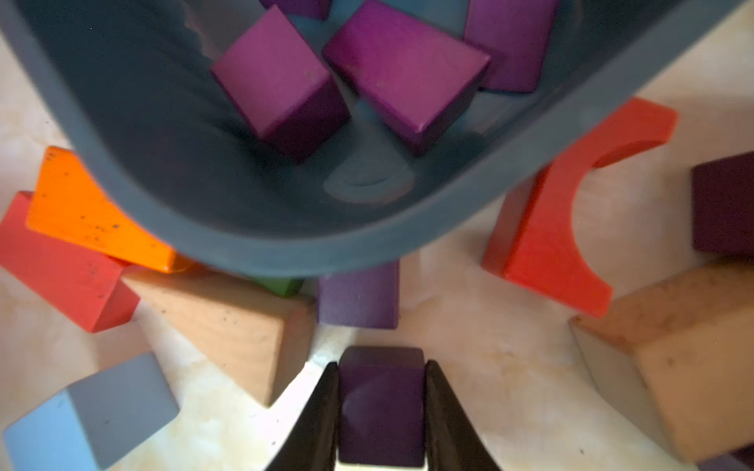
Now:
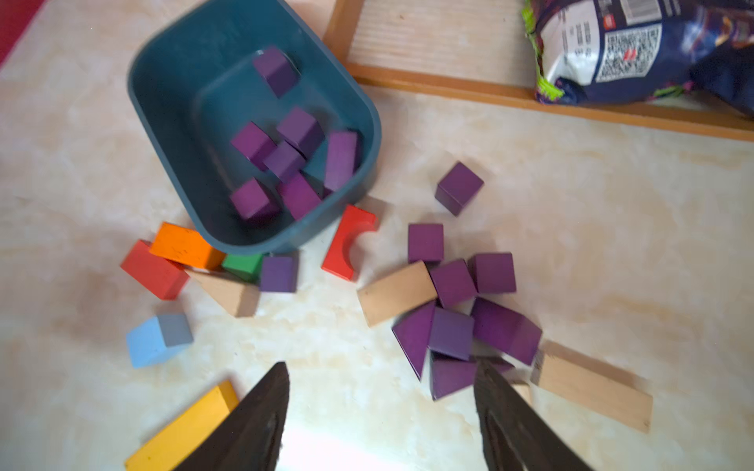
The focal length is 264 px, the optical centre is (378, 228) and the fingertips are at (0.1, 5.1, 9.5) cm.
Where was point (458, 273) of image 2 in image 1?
out of view
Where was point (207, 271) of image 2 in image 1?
[177, 272]
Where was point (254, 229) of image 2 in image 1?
[287, 167]
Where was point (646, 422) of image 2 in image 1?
out of view
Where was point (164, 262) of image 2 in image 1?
[77, 245]
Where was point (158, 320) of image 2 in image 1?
[73, 407]
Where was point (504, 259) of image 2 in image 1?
out of view
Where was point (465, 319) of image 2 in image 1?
out of view
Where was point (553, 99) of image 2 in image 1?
out of view
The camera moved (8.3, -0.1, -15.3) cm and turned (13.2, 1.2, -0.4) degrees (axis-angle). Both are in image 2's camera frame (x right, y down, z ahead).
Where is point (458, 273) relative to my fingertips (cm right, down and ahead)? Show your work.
Same point in image 1: out of view, so can't triangulate
Depth by eye ≈ 21.1 cm
Right of the camera ≈ 6.4 cm
Down from the camera ≈ 3.4 cm
Offset = (right, down, depth) - fingertips = (6.4, 3.4, 21.1) - (0.1, 5.1, 9.5) = (6.3, -1.7, 11.6) cm
Between the fingers? no
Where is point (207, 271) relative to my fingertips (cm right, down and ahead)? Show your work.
Same point in image 1: (177, 272)
Lens distortion: small
With the camera's turn undone = (177, 272) rotated by (-13.2, -1.2, 0.4) degrees = (153, 338)
Shift in y = 338 - 271 = 67 px
Pixels from centre = 338 - 228 = 110 px
Depth = (focal length * move down - pixels from centre * move ahead) / shift = (264 * (-0.1) - 110 * (-15.3)) / 67 = (-26.4 - (-1683)) / 67 = 1656.6 / 67 = 24.7 cm
Right of the camera ≈ -16.1 cm
Down from the camera ≈ 3.8 cm
Offset = (right, down, depth) - fingertips = (-16.1, 3.8, 24.7) - (0.1, 5.1, 9.5) = (-16.2, -1.3, 15.2) cm
Between the fingers? no
